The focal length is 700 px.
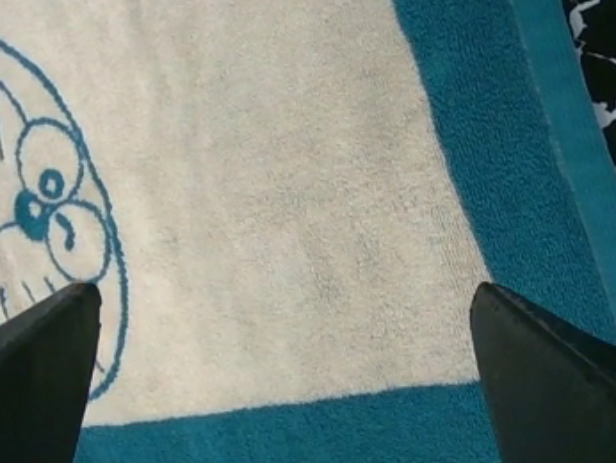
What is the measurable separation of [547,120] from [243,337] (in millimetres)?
175

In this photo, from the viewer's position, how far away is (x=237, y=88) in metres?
0.304

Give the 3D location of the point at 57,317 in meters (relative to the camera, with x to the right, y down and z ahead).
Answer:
(-0.044, 0.015, 0.123)

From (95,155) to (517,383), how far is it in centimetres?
28.6

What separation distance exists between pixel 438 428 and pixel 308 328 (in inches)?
2.76

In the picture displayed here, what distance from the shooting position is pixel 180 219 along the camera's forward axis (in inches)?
13.44

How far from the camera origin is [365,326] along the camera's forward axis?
0.991 ft

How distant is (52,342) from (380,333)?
196 mm

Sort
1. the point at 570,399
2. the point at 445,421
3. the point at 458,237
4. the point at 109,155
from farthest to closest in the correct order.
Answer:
1. the point at 109,155
2. the point at 445,421
3. the point at 458,237
4. the point at 570,399

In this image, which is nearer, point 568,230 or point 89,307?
point 89,307

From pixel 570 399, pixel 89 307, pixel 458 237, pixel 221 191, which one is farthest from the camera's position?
pixel 221 191

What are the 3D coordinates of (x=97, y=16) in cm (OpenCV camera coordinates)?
(-10.3, -10.4, 33.3)

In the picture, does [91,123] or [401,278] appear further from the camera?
[91,123]

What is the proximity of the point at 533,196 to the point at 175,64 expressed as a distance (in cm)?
16.9

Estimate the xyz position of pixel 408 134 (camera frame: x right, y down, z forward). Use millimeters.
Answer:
(39, -38, 271)

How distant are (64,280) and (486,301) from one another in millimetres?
312

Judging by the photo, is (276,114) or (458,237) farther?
(276,114)

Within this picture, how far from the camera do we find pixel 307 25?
279mm

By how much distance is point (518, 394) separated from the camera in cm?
12.1

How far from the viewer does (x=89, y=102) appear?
1.150 feet

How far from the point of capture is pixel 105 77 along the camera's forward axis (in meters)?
0.340

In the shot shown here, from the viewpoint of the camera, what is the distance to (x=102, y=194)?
364 millimetres

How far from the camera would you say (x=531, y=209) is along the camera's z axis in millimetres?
253
